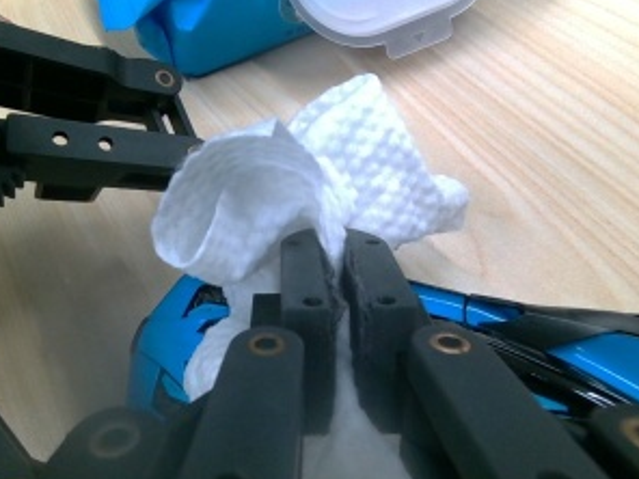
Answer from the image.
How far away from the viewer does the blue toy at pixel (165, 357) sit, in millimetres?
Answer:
111
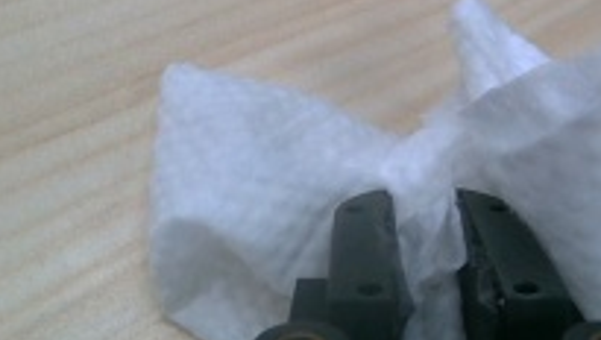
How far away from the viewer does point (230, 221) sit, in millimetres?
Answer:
91
